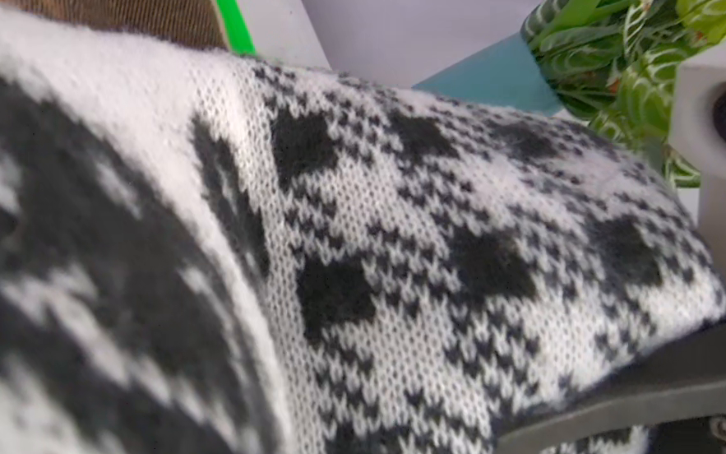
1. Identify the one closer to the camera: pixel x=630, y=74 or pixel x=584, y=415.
Pixel x=584, y=415.
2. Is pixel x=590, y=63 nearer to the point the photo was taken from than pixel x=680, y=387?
No.
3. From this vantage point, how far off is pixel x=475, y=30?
733 millimeters.
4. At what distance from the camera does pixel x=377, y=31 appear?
771 millimeters.
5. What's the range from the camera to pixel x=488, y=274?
176 millimeters.
